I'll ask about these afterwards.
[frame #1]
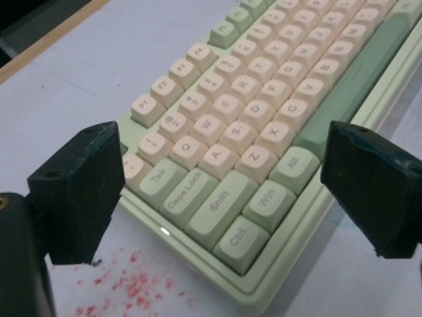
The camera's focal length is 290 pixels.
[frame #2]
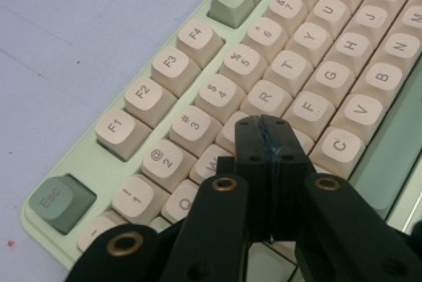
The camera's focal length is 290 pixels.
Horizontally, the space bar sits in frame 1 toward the right.
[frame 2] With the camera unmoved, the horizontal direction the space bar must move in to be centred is left.
